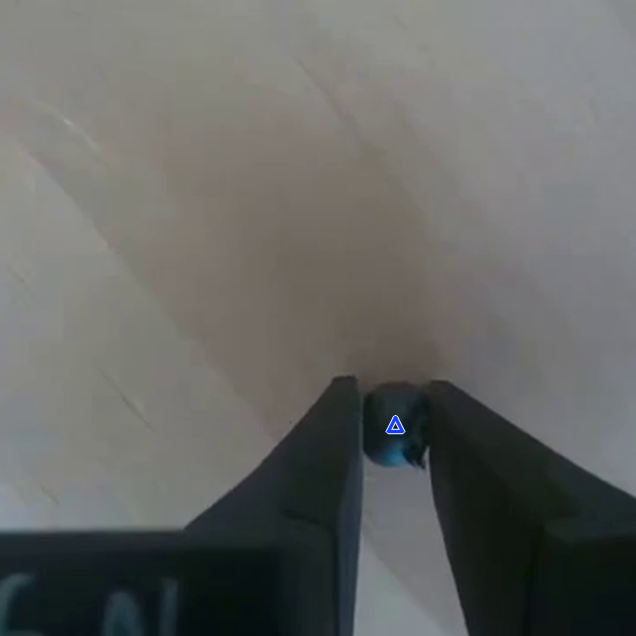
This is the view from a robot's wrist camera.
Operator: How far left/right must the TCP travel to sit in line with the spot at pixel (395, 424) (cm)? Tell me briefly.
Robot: Around 0.2 cm to the left.
